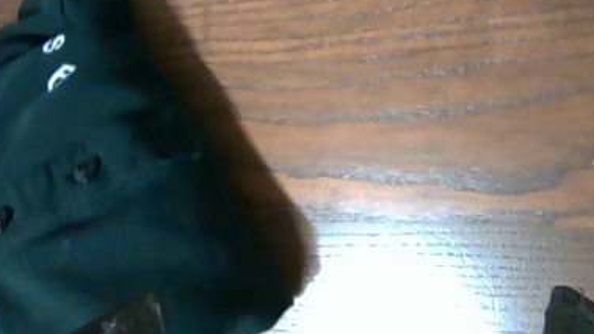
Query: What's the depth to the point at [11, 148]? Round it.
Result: 10 in
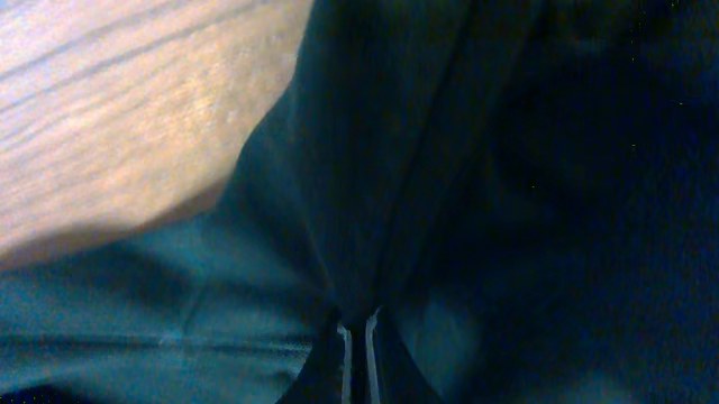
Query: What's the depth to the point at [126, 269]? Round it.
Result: 6 in
